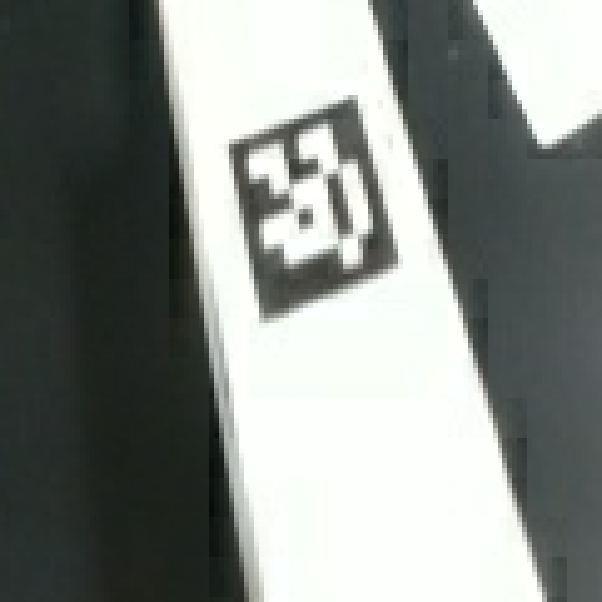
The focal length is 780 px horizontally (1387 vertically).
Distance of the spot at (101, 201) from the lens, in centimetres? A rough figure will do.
~15 cm

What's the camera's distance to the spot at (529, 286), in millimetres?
~143 mm

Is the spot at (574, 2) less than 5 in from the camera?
no

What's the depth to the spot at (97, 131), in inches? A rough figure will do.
~6 in

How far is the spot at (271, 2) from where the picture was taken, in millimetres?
~126 mm

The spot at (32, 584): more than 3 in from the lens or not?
yes

